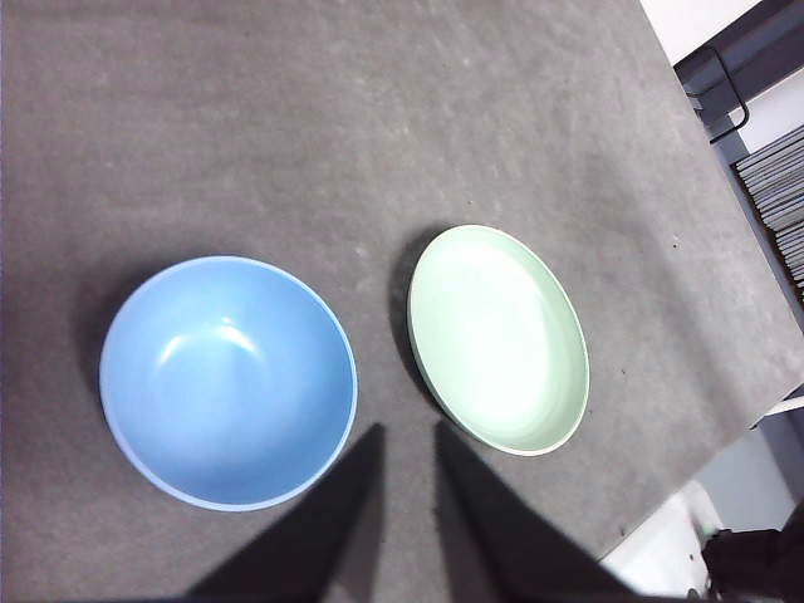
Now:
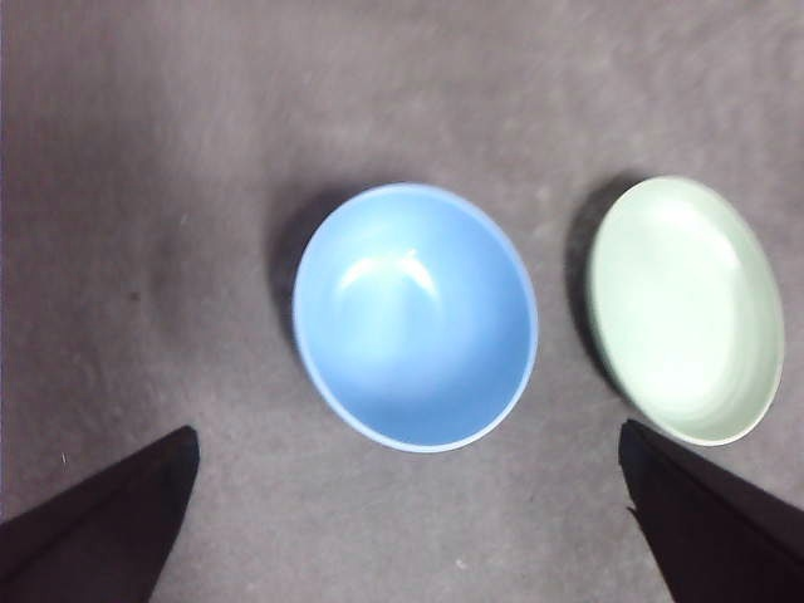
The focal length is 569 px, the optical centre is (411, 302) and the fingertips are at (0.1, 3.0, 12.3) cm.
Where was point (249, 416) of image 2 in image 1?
[73, 511]
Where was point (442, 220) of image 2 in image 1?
[255, 285]
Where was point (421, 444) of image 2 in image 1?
[254, 501]
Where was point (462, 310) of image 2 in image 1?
[288, 368]
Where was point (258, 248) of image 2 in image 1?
[67, 337]
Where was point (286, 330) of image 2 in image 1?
[102, 418]
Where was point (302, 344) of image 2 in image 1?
[116, 431]
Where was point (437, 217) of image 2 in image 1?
[250, 283]
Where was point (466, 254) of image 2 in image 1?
[285, 314]
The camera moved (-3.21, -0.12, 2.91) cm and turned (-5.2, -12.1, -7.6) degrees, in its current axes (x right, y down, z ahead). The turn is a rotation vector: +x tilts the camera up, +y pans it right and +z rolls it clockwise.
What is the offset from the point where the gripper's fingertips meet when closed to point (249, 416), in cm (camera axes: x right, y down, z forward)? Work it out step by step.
Match in image 1: (73, 511)
Lens distortion: small
With the camera's turn undone = (73, 511) rotated by (5.2, 12.1, 7.6) degrees = (207, 404)
Disparity in x = 207 - 249 = -42 px
Pixels from centre = 207 - 411 = -204 px
Depth = (focal length × move right - pixels from centre × move ahead) / disparity = (569 × (-3.21) - (-204) × 2.91) / (-42) = (-1826.49 - (-593.64)) / (-42) = -1232.85 / (-42) = 29.4 cm
Right of the camera = (x - centre x) × depth / focal length = (249 - 411) × 29.4 / 569 = -8.4 cm
Down from the camera = (y - centre y) × depth / focal length = (416 - 302) × 29.4 / 569 = 5.9 cm
Offset = (right, down, depth) - fingertips = (-8.4, 5.9, 29.4) - (0.1, 3.0, 12.3) = (-8.5, 2.9, 17.1) cm
Would closing now pinch that exact spot? no
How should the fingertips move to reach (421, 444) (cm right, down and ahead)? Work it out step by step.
Match in image 1: (254, 501)
Lens distortion: small
With the camera's turn undone = (254, 501) rotated by (5.2, 12.1, 7.6) degrees = (360, 425)
Disparity in x = 360 - 421 = -61 px
Pixels from centre = 360 - 411 = -51 px
Depth = (focal length × move right - pixels from centre × move ahead) / disparity = (569 × (-3.21) - (-51) × 2.91) / (-61) = (-1826.49 - (-148.41)) / (-61) = -1678.08 / (-61) = 27.5 cm
Right of the camera = (x - centre x) × depth / focal length = (421 - 411) × 27.5 / 569 = 0.5 cm
Down from the camera = (y - centre y) × depth / focal length = (444 - 302) × 27.5 / 569 = 6.9 cm
Offset = (right, down, depth) - fingertips = (0.5, 6.9, 27.5) - (0.1, 3.0, 12.3) = (0.4, 3.9, 15.2) cm
Would closing now pinch that exact spot? no
